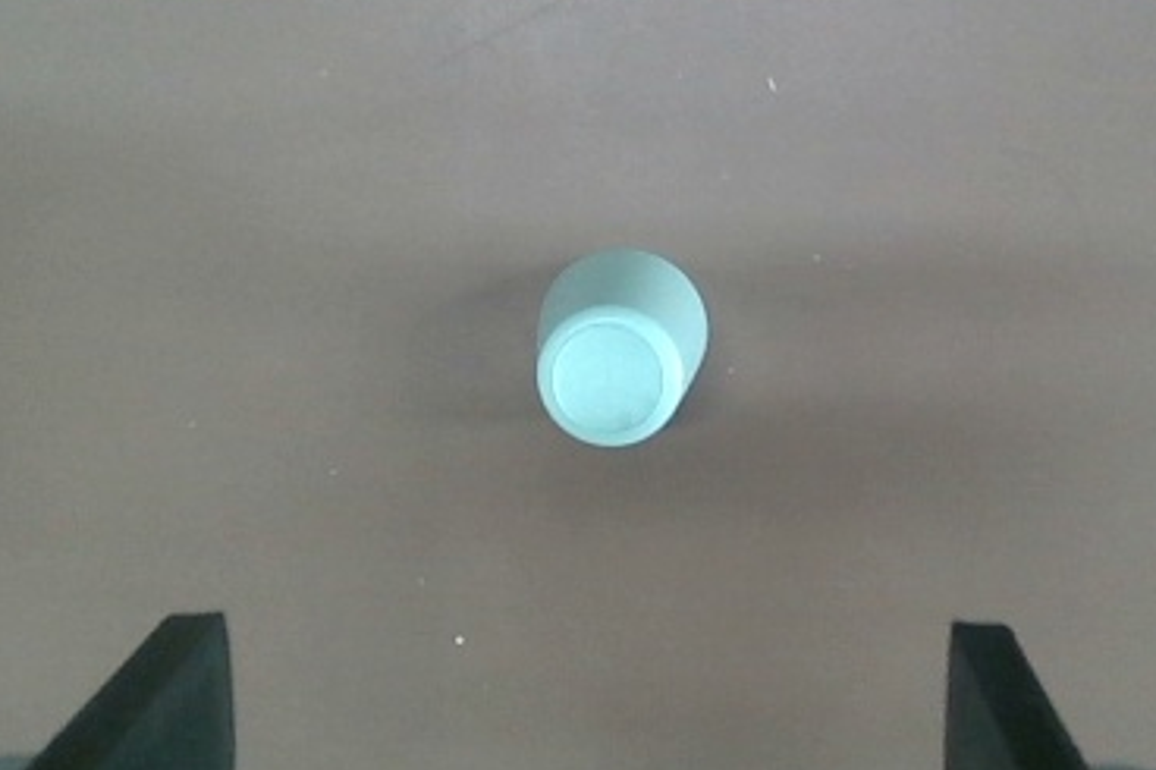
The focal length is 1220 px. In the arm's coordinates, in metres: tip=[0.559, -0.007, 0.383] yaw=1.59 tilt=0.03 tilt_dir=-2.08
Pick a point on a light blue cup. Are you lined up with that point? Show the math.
Light blue cup: pixel (623, 328)
Spot straight below the gripper: (673, 255)
Gap right in the picture: about -0.017 m
Gap up in the picture: about -0.017 m
Picture right, in the arm's axes = (cos(yaw), sin(yaw)) = (cos(1.59), sin(1.59)) = (-0.019, 1.000)
Picture up, in the arm's axes = (-sin(yaw), cos(yaw)) = (-1.000, -0.019)
Move = gap right * picture right + gap up * picture up = -0.017 * (-0.019, 1.000) + (-0.017) * (-1.000, -0.019) = (0.017, -0.017) m
Target = tip + move = (0.559, -0.007) + (0.017, -0.017) = (0.576, -0.024) m
Distance to move = sqrt(0.017^2 + (-0.017)^2) = 0.024 m
Lined up (within 0.02 m)? 0.024 >= 0.02, so no
